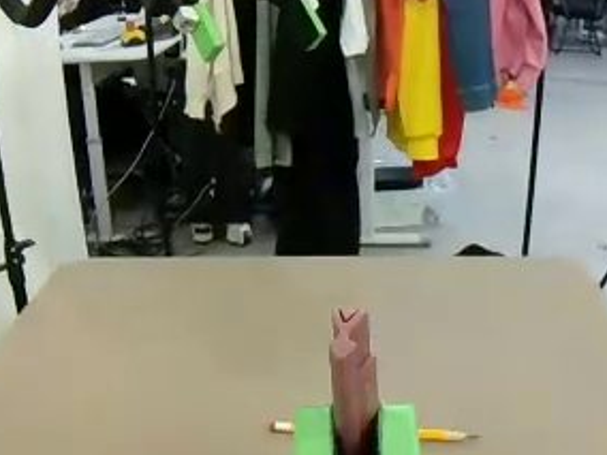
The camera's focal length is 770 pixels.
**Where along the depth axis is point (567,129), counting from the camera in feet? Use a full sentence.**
In this image, the depth of point (567,129) is roughly 14.1 feet.

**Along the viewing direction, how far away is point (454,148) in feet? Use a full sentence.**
Seen from the camera, point (454,148) lies at a depth of 5.9 feet.

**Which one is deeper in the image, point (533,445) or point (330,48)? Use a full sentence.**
Out of point (330,48) and point (533,445), the one further from the camera is point (330,48).

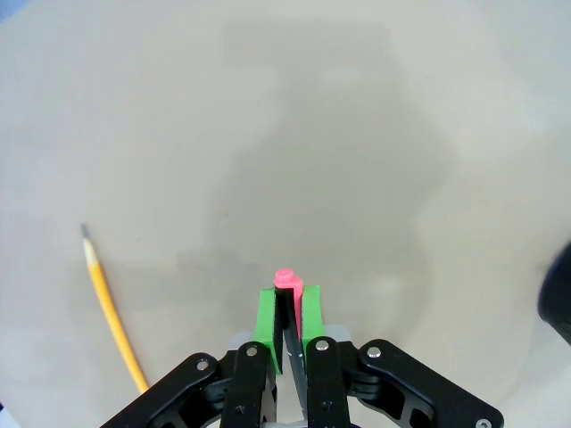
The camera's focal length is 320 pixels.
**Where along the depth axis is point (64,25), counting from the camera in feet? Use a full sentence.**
In this image, the depth of point (64,25) is roughly 0.4 feet.

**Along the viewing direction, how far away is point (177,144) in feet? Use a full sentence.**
Seen from the camera, point (177,144) lies at a depth of 0.5 feet.

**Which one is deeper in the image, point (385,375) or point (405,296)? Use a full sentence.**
Out of point (405,296) and point (385,375), the one further from the camera is point (405,296).

